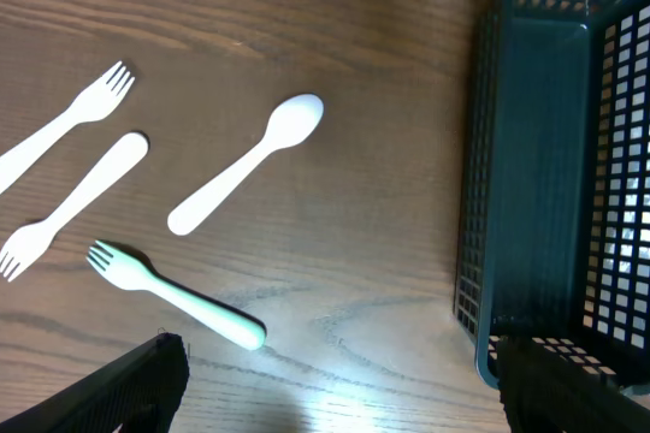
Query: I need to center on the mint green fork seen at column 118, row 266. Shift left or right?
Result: Hmm, left.
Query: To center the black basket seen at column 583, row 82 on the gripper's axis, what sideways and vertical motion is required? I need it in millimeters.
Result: In the end effector's frame, pointing the fingers straight at the black basket seen at column 583, row 82 calls for a shift of 209 millimeters to the right and 30 millimeters up.
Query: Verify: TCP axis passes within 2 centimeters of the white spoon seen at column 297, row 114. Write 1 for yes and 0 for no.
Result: 0
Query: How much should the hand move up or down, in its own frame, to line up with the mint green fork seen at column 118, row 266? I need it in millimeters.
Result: The TCP, moving up or down in the gripper's own frame to center on the mint green fork seen at column 118, row 266, needs to go 99 millimeters down.
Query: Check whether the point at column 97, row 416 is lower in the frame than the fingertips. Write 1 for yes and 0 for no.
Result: 1.
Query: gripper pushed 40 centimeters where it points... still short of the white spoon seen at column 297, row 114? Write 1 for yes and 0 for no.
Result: 0
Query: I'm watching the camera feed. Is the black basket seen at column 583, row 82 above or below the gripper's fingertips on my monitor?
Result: In the photo, the black basket seen at column 583, row 82 is above the gripper's fingertips.
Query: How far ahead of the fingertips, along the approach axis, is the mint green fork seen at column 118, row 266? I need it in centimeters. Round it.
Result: Roughly 19 centimeters ahead of the tips.
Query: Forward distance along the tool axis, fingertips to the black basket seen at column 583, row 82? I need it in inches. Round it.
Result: Still 11 inches.
